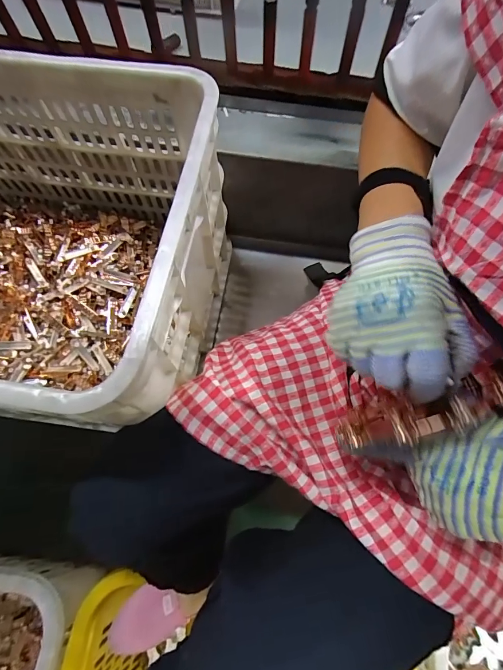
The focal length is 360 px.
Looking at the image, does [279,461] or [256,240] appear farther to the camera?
[256,240]

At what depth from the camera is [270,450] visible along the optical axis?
316 millimetres

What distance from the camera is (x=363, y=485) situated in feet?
1.092

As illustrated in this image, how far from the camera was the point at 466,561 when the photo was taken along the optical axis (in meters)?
0.283

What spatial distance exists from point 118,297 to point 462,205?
434 mm

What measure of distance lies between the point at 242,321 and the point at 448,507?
1.206 feet

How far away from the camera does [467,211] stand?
0.770ft

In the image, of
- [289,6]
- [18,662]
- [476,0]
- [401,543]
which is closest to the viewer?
[476,0]

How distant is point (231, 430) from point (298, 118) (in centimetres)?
41.4

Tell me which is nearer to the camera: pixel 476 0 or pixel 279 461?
pixel 476 0

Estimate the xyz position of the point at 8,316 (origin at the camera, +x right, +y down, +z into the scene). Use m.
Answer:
(-0.323, -0.028, 0.495)

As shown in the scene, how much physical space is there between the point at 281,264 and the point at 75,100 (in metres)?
0.348

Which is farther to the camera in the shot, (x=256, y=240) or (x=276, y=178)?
(x=256, y=240)

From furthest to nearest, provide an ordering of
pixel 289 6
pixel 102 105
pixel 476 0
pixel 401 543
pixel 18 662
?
1. pixel 18 662
2. pixel 289 6
3. pixel 102 105
4. pixel 401 543
5. pixel 476 0

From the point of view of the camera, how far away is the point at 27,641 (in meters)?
0.888

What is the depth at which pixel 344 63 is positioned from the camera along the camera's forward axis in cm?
43.4

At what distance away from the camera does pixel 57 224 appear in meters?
0.539

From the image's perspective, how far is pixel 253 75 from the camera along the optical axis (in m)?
0.455

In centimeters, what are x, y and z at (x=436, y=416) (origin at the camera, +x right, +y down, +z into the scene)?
(12.1, 5.2, 23.2)

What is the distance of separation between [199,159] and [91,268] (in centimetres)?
27.7

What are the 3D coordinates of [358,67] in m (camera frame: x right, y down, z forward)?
(0.140, -0.350, 0.433)

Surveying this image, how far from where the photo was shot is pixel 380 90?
1.500ft

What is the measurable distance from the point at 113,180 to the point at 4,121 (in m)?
0.135
